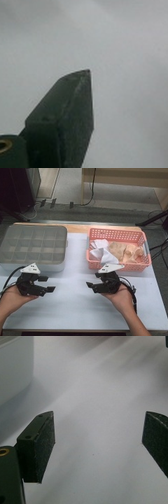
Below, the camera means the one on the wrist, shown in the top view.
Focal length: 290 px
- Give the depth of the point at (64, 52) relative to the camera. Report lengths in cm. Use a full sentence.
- The depth at the point at (64, 52) is 21.1 centimeters.
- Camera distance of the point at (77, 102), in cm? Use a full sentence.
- The distance between the lens and the point at (77, 102) is 8.5 centimeters.
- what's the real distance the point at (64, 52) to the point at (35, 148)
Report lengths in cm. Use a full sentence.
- Measured in 3D, the distance from the point at (64, 52) to the point at (35, 148) is 14.3 centimeters.
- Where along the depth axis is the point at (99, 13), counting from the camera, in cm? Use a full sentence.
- The point at (99, 13) is at a depth of 21.9 centimeters.
